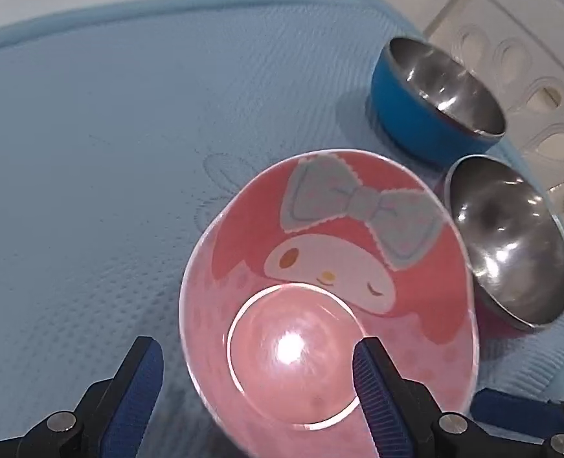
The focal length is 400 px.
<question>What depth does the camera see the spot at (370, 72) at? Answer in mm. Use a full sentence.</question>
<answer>The distance between the camera and the spot at (370, 72) comes out to 351mm.</answer>
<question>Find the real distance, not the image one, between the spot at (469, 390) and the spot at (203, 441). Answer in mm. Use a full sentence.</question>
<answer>The distance from the spot at (469, 390) to the spot at (203, 441) is 123mm.</answer>
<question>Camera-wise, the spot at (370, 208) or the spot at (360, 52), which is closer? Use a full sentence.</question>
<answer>Comparing the spot at (370, 208) with the spot at (360, 52), the nearer to the camera is the spot at (370, 208).</answer>
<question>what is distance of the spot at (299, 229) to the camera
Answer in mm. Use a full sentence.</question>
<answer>The z-distance from the camera to the spot at (299, 229) is 186mm.</answer>
